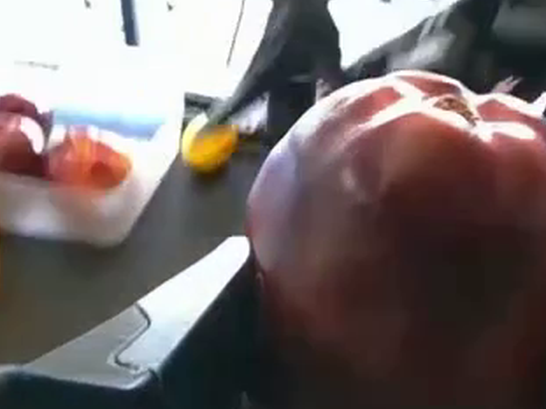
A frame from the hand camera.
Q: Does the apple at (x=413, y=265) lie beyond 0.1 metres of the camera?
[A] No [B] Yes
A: [A] No
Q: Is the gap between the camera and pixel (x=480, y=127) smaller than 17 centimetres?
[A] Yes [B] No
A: [A] Yes
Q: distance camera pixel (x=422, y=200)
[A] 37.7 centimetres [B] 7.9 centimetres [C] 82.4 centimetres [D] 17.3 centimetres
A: [B] 7.9 centimetres
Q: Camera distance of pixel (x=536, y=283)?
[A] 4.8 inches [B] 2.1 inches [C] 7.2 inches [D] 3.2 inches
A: [D] 3.2 inches
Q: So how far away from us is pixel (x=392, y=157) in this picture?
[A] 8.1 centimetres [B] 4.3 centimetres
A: [A] 8.1 centimetres
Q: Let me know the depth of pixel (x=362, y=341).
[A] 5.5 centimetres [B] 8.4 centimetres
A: [B] 8.4 centimetres
